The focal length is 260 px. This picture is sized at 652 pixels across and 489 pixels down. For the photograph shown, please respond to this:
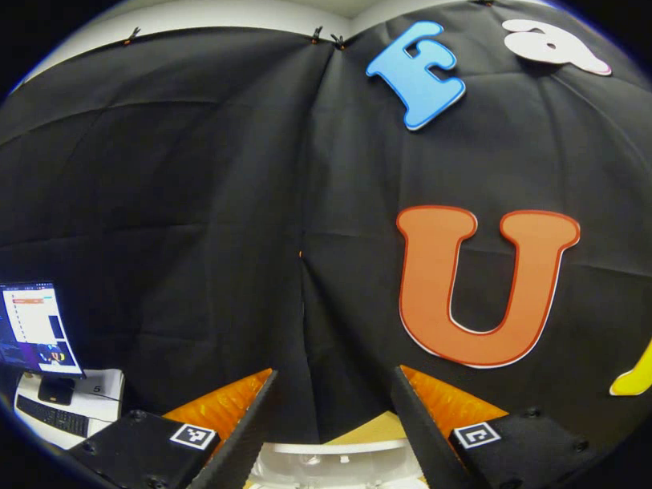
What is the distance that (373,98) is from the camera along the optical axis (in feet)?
1.699

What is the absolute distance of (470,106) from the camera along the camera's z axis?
0.347 meters

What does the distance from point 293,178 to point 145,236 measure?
0.392 metres

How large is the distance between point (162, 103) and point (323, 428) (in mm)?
1153

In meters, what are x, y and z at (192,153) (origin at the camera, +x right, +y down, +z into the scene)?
(-0.320, -0.250, 0.517)

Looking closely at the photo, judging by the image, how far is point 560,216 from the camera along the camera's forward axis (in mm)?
241

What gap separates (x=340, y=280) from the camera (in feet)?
1.792

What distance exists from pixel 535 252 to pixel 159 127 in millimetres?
809

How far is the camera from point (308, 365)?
0.633 m

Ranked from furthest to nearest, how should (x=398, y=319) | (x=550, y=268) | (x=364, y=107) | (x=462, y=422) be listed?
(x=364, y=107) > (x=398, y=319) > (x=550, y=268) > (x=462, y=422)

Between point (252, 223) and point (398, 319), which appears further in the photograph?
point (252, 223)

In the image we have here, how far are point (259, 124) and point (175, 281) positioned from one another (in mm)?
475

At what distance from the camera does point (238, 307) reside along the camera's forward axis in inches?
23.01

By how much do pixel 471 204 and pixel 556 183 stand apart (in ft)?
0.502

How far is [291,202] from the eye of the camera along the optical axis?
23.98 inches

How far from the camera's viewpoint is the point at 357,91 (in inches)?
21.37

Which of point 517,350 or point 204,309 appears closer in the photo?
point 517,350

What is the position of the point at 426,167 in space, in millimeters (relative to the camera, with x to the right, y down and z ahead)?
(182, -165, 433)

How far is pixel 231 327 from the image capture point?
1.907 ft

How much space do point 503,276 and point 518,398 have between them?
237mm

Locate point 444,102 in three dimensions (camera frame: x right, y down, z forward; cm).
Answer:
(21.5, -31.5, 38.0)

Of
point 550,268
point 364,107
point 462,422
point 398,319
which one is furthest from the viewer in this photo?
point 364,107

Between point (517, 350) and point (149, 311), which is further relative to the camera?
point (149, 311)
